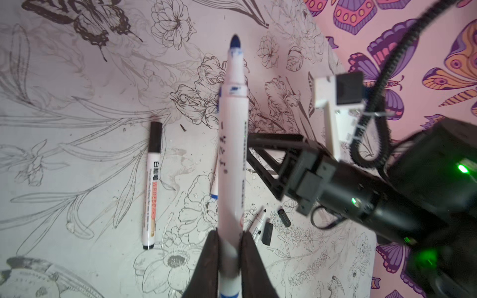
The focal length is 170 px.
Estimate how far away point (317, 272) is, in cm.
40.9
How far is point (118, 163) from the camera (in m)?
0.185
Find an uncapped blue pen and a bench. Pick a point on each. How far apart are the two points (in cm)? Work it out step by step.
Uncapped blue pen: pixel (232, 144), depth ~ 7.5 cm
Bench: pixel (77, 180), depth ~ 16.6 cm
Difference across the image ~ 15.5 cm
Depth difference = 16.6 - 7.5 = 9.1 cm
Total distance = sqrt(difference across the image**2 + depth difference**2) = sqrt(15.5**2 + 9.1**2) = 18.0 cm
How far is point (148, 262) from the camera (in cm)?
20.3
